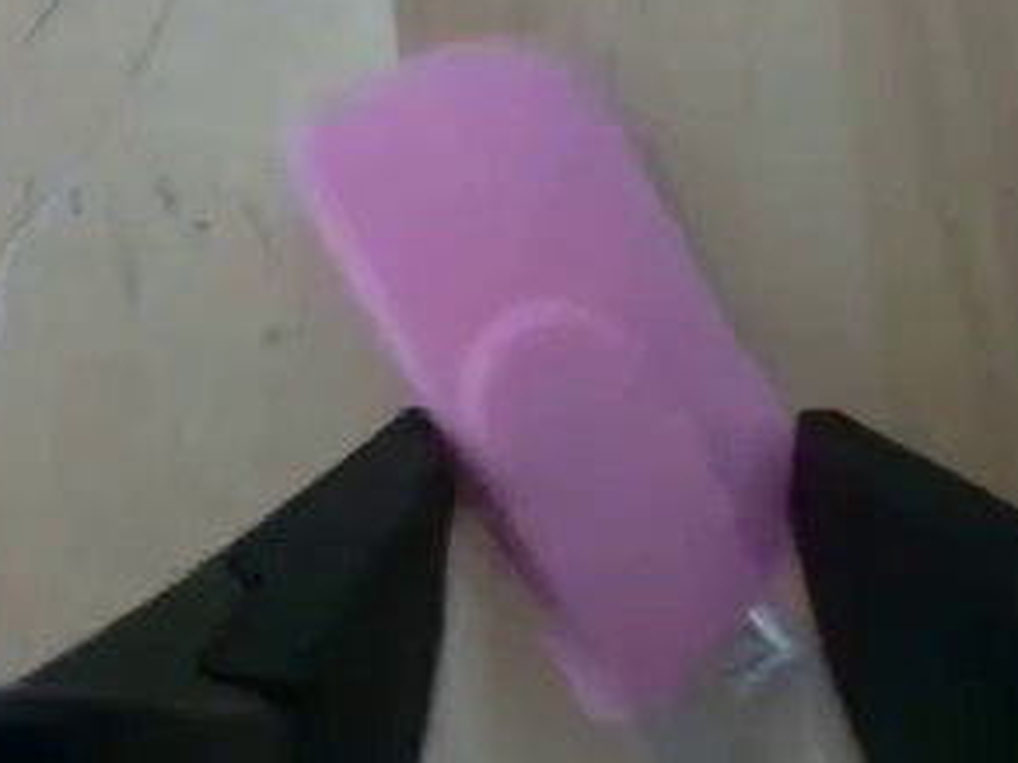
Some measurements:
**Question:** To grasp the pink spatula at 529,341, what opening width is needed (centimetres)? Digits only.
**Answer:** 3

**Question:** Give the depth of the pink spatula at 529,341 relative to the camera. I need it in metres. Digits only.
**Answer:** 0.10

